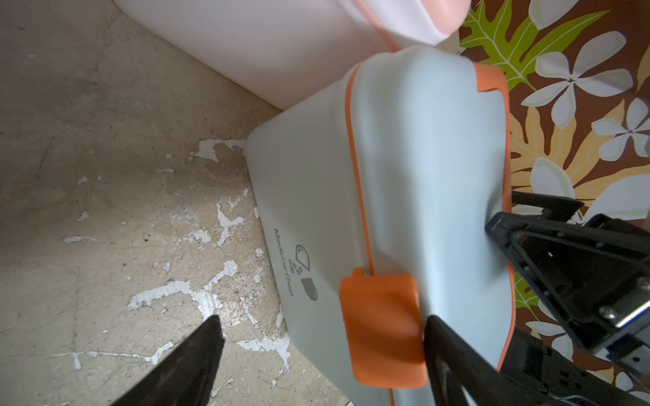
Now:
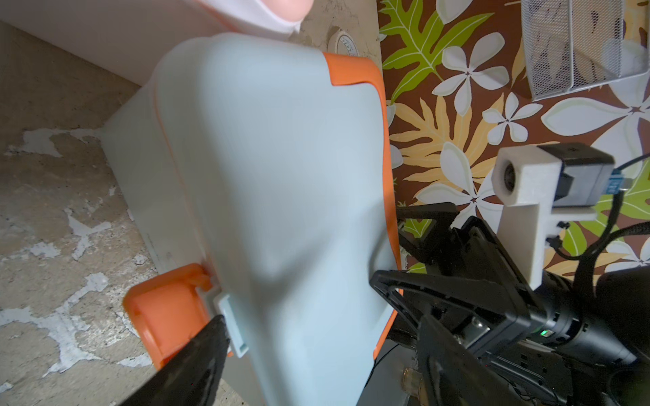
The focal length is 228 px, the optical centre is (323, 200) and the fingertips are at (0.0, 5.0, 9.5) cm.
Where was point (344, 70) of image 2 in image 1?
[484, 78]
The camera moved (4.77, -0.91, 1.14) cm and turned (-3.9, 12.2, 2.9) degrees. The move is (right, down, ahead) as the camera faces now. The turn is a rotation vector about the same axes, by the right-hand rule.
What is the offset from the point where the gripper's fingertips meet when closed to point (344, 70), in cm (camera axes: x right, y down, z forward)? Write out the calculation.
In image 1: (484, 78)
Lens distortion: small
With the camera's turn undone = (484, 78) rotated by (3.9, -12.2, -2.9) degrees = (418, 66)
Disparity in x = 418 − 344 = 74 px
Pixels from centre = 418 − 323 = 95 px
Depth = (focal length × move right − pixels from centre × move ahead) / disparity = (228 × 4.77 − 95 × 1.14) / 74 = (1087.56 − 108.3) / 74 = 979.26 / 74 = 13.2 cm
Right of the camera ≈ 1.2 cm
Down from the camera ≈ -7.0 cm
From the fingertips = (right, down, depth) − fingertips = (1.2, -7.0, 13.2) − (0.0, 5.0, 9.5) = (1.2, -12.0, 3.7) cm
Would closing now pinch that exact spot? no
